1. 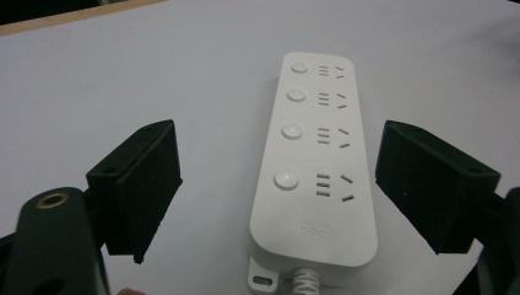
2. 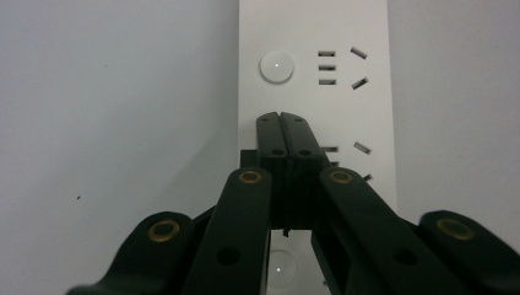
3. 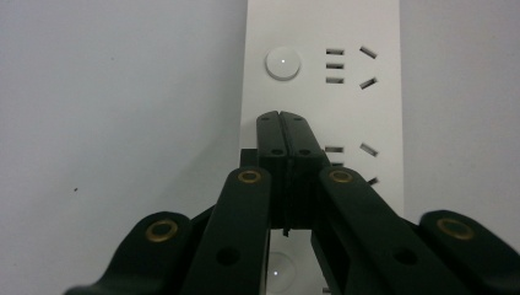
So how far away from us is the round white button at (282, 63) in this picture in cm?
11.4cm
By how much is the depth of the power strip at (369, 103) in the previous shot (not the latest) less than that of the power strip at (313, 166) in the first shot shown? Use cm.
5.2cm
